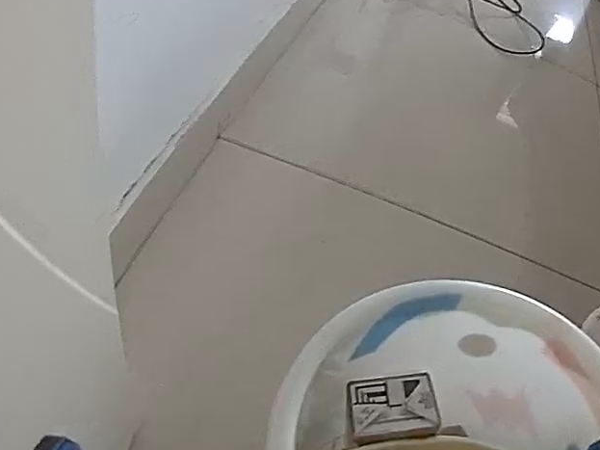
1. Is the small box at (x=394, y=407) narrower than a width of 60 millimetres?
yes
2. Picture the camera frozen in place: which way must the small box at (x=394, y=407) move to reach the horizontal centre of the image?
left
